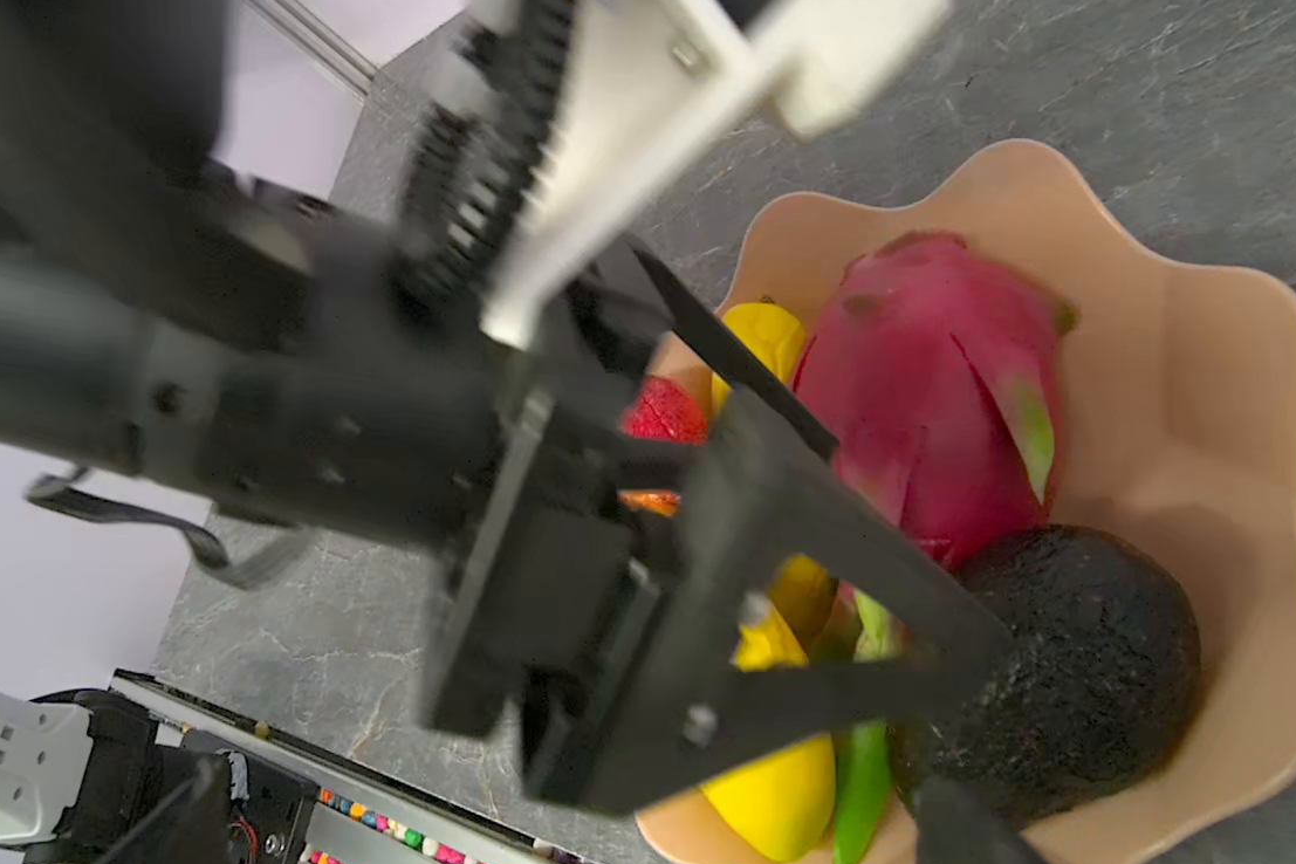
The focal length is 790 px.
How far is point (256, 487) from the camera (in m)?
0.14
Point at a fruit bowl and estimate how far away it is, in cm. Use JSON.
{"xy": [1186, 358], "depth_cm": 23.4}
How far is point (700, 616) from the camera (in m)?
0.12
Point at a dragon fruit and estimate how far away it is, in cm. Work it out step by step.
Location: (928, 363)
Edge pixels: (819, 319), (1056, 467)
Apparent size = √((1056 - 819)² + (467 - 319)²) = 279 px
Actual size ≈ 8.2 cm
Distance from the camera = focal length · actual size / apparent size = 790 · 8.2 / 279 = 23.2 cm
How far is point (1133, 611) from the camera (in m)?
0.19
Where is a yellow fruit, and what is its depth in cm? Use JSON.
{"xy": [773, 797], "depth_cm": 23.2}
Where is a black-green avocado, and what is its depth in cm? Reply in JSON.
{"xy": [1077, 719], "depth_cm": 19.4}
